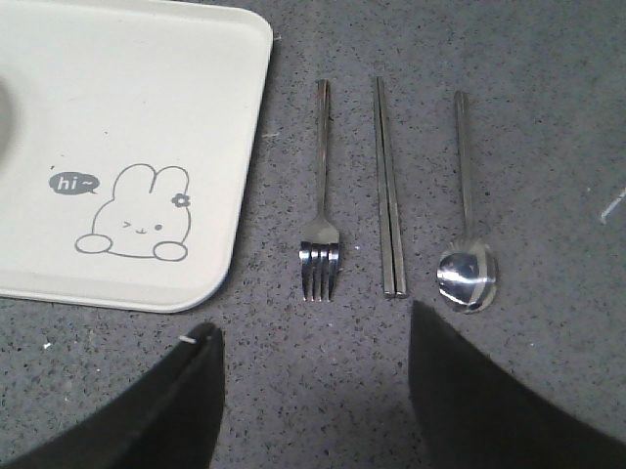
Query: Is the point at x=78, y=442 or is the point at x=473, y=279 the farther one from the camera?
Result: The farther one is the point at x=473, y=279.
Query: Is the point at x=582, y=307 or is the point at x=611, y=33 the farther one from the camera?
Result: The farther one is the point at x=611, y=33.
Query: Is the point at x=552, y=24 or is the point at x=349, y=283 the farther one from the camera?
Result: The farther one is the point at x=552, y=24.
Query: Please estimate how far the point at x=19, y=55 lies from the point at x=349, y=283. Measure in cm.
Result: It's about 31.1 centimetres.
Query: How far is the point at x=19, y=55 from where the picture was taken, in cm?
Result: The depth is 37.6 centimetres.
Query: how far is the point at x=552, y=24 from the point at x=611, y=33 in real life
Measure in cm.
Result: The distance is about 5.3 centimetres.
